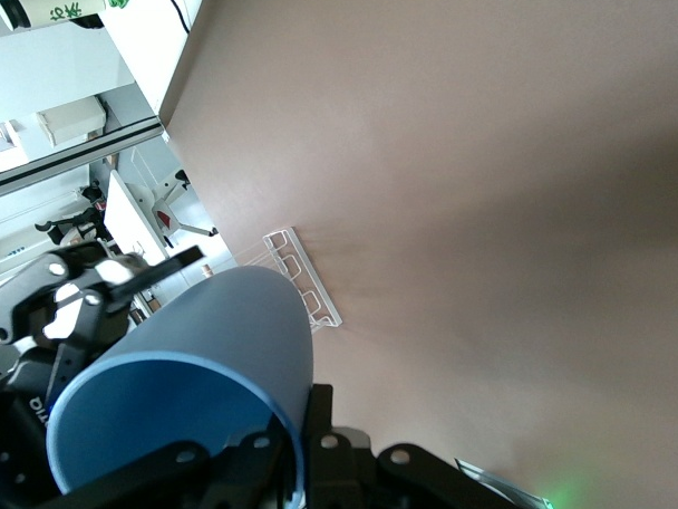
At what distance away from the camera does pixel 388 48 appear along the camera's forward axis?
468mm

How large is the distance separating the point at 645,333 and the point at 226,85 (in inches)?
28.79

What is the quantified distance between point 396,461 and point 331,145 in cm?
57.0

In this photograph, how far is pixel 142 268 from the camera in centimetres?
22.3

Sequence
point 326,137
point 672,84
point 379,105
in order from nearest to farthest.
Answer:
1. point 672,84
2. point 379,105
3. point 326,137

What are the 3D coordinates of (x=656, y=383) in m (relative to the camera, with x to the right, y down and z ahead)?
(0.315, 0.128, 0.426)

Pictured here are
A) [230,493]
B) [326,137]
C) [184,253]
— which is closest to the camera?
[230,493]

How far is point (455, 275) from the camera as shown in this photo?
1.877 feet

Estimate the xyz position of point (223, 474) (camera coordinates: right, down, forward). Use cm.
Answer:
(-2.8, 5.3, 10.4)

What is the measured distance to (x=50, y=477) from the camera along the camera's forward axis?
183 millimetres

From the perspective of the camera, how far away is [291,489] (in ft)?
0.420

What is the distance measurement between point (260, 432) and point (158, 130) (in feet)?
4.079

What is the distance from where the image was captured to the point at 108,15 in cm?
106.0

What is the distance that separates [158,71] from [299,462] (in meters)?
1.078

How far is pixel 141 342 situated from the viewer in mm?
121

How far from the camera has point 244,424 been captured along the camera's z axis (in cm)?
18.8

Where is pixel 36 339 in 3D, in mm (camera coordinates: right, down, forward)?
(-153, 43, 215)

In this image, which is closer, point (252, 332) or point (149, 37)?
point (252, 332)

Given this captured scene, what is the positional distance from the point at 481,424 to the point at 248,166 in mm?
649

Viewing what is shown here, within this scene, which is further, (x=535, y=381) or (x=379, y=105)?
(x=535, y=381)

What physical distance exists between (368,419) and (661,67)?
3.214 feet

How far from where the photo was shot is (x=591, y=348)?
0.465 m
